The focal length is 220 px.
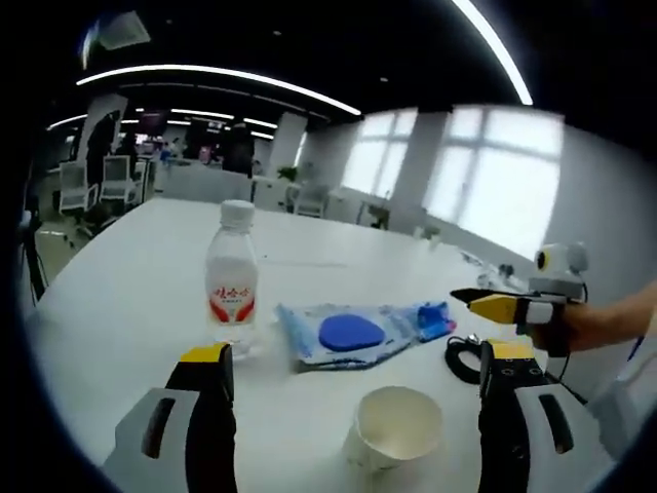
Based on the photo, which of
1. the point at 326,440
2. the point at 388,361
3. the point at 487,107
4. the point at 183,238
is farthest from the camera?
the point at 487,107

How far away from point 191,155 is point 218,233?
2.803 metres

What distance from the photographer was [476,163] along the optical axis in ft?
7.228

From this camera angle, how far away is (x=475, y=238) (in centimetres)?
221.3

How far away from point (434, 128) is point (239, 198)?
2936 mm

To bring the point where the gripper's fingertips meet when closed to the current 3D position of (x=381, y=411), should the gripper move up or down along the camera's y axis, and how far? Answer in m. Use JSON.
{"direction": "down", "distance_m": 0.081}

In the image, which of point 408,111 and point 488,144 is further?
point 408,111

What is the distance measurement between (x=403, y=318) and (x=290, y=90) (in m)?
5.113

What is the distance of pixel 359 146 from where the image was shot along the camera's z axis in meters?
4.154

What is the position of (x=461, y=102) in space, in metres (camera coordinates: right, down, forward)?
(1.587, -2.178, 2.284)

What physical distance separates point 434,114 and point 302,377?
11.860 feet

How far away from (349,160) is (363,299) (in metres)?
4.464

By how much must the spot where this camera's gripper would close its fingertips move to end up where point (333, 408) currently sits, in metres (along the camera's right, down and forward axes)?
(-0.017, 0.116, 0.068)

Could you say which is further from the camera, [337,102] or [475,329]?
[337,102]

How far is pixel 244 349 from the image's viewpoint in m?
0.211

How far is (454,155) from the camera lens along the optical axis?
2463 mm

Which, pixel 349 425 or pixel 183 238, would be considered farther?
pixel 183 238

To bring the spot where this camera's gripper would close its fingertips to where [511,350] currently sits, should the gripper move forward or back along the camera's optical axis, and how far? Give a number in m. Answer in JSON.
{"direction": "back", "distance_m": 0.049}

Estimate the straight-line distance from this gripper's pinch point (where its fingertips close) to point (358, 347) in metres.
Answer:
0.191

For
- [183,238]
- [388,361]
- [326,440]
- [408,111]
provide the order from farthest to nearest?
[408,111] > [183,238] > [388,361] > [326,440]

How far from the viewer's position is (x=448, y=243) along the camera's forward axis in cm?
251.9

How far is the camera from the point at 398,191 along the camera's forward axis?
3.260 m

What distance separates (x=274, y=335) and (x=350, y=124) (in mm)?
5245

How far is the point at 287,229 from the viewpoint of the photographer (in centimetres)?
79.3

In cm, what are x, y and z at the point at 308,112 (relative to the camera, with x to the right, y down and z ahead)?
(-108.9, -358.5, 464.0)

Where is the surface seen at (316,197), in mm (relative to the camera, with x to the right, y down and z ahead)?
(-528, -852, 3236)

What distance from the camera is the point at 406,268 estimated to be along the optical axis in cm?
75.9
